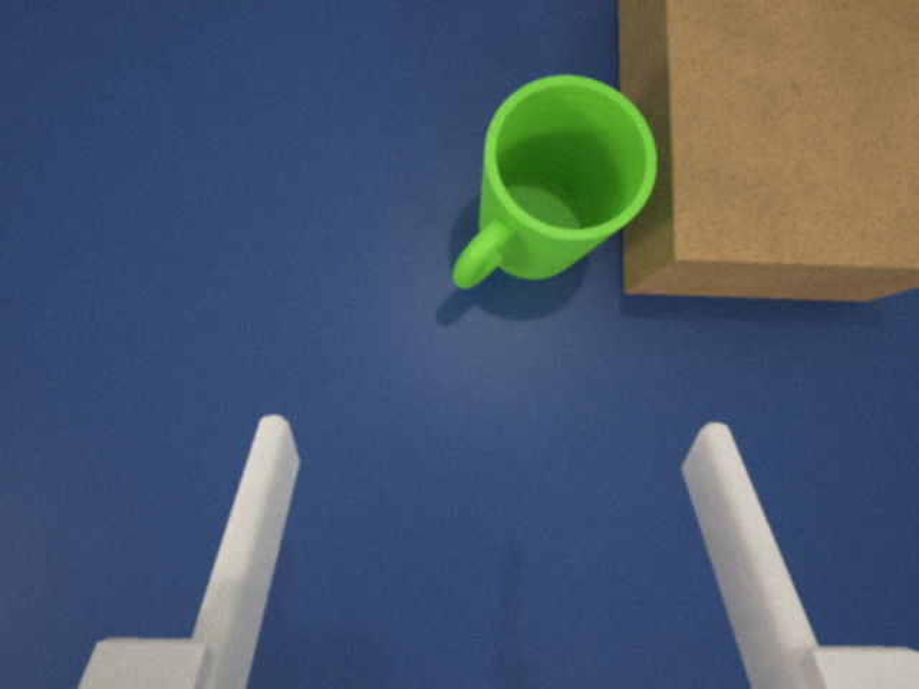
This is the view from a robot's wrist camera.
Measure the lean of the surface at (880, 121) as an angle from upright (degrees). 90
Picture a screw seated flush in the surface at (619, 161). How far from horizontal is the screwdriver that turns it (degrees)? 4
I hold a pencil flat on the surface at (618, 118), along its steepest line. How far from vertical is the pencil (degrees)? 4
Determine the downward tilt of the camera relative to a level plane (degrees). 81
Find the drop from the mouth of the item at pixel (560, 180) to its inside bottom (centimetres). 8.0
